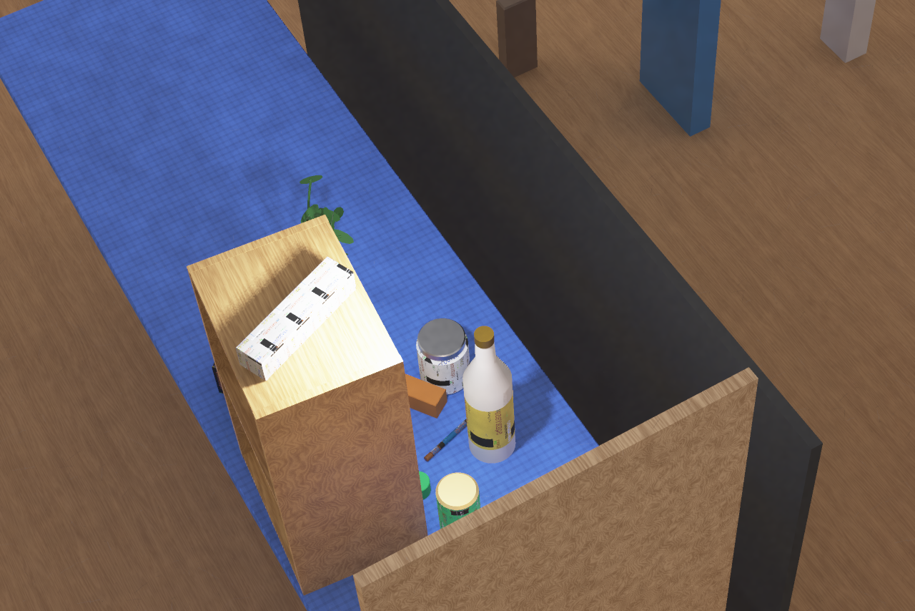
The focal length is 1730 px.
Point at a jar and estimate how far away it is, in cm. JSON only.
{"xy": [442, 353], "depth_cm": 279.4}
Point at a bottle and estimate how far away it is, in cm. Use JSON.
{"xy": [489, 401], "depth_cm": 265.2}
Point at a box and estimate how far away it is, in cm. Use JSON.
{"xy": [296, 318], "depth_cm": 232.5}
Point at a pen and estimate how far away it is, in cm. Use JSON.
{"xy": [445, 441], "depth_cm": 281.3}
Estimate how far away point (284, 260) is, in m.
2.438
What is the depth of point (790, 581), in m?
2.783
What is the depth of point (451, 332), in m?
2.819
